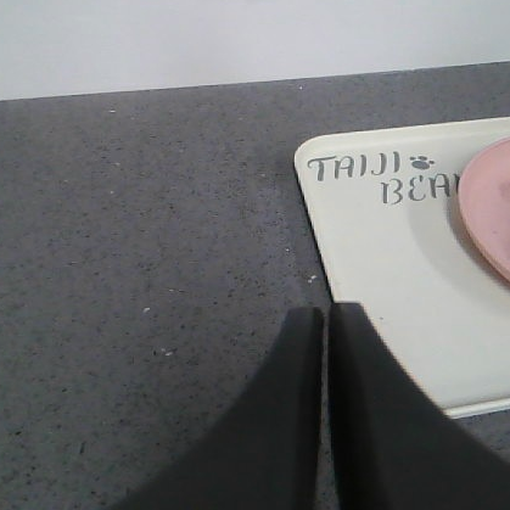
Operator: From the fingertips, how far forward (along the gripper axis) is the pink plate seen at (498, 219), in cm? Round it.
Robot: 31 cm
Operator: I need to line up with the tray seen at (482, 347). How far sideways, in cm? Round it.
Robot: 10 cm right
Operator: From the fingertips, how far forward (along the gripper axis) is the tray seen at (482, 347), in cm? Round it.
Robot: 20 cm
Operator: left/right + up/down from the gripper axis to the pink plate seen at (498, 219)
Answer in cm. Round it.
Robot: 14 cm right, then 11 cm down
